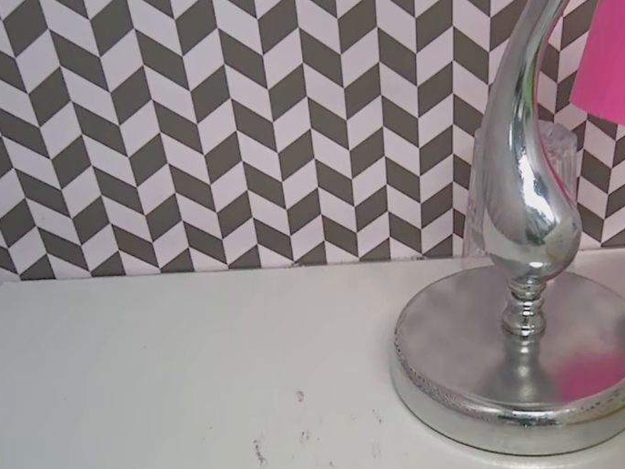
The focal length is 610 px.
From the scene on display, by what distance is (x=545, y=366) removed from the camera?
0.984 feet

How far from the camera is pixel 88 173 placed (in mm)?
471

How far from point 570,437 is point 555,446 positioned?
0.41 inches

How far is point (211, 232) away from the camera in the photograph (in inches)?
19.18

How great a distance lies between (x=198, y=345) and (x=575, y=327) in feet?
0.734

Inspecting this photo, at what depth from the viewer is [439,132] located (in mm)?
441

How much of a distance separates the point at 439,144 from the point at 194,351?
21.7 centimetres

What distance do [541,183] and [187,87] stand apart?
264mm

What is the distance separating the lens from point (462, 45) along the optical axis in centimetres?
41.6

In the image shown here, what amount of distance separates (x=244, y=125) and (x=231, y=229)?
7.8 cm

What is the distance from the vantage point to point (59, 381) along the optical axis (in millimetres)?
366

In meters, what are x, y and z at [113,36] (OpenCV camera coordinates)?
(-0.121, -0.115, 0.433)

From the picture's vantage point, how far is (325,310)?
399 mm

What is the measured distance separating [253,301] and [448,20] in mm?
217

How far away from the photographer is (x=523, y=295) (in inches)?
12.00

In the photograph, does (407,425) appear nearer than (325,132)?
Yes

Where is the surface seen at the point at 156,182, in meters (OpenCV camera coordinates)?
(-0.106, -0.032, 0.473)

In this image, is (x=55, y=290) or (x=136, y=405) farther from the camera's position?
(x=55, y=290)

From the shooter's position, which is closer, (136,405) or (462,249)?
(136,405)

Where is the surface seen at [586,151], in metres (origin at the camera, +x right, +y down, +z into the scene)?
(0.204, -0.057, 0.431)

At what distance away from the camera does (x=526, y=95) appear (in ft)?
0.852
